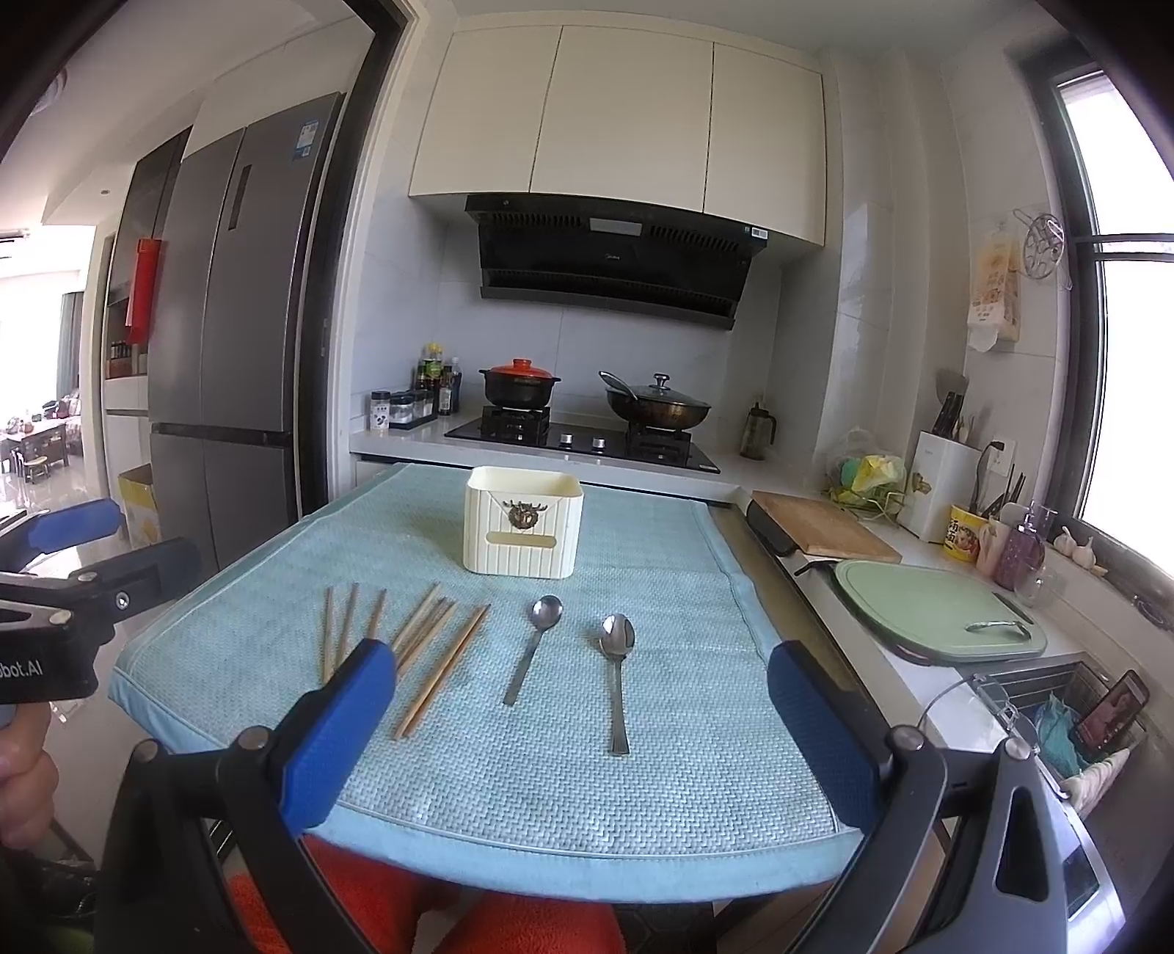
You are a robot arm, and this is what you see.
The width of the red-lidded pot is 8 inches.
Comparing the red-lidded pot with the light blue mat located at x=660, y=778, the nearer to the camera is the light blue mat.
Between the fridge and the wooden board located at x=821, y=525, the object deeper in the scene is the fridge.
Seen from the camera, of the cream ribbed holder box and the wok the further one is the wok.
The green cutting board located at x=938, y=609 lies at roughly 19 inches from the camera.
